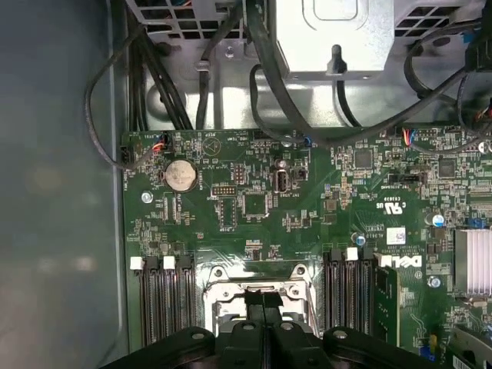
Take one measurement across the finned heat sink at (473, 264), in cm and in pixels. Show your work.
Physical size ≈ 4.4 cm
Endpoints: (473, 229), (473, 294)
Apparent size = 294 - 229 = 65 px
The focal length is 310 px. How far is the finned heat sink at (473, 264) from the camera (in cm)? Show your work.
Distance = focal length × physical size / apparent size = 310 × 4.4 / 65 = 21.0 cm
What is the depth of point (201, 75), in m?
0.217
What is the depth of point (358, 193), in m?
0.209
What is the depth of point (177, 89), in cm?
22.1
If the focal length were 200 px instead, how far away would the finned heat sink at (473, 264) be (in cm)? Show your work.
Distance = focal length × physical size / apparent size = 200 × 4.4 / 65 = 13.5 cm
